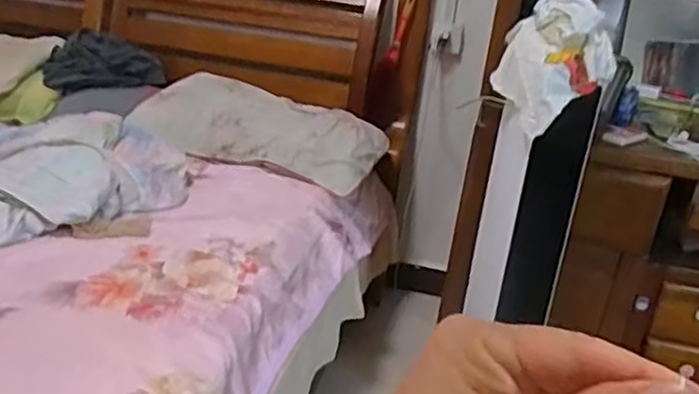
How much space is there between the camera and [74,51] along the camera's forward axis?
2.02 metres

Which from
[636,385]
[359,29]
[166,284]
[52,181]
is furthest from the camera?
[359,29]

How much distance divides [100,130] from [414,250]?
109.2 cm

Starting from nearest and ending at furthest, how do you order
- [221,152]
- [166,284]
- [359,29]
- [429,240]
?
[166,284], [221,152], [359,29], [429,240]

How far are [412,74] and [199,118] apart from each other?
633mm

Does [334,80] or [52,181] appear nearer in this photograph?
[52,181]

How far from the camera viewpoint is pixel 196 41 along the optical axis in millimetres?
2159

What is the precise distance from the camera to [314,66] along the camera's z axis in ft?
6.80

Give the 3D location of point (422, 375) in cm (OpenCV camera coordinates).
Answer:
(2.5, 6.2, 24.5)

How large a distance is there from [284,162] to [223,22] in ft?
2.09

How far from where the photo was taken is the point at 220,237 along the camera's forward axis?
140.9cm

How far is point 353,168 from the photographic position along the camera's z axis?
1.78 m

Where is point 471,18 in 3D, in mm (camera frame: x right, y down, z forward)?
(344, -504, 1986)

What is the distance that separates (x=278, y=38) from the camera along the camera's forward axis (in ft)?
6.91

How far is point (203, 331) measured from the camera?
1.11 meters

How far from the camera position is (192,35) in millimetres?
2160

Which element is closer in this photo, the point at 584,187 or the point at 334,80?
the point at 584,187

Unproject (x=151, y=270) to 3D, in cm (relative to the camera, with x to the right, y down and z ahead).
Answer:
(-36.0, 13.4, 127.7)

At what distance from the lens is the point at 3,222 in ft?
4.34

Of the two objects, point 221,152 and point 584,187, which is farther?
point 221,152

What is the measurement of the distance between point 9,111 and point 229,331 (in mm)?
1166

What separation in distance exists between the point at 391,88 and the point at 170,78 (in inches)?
25.79

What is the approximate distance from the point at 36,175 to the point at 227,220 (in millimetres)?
385
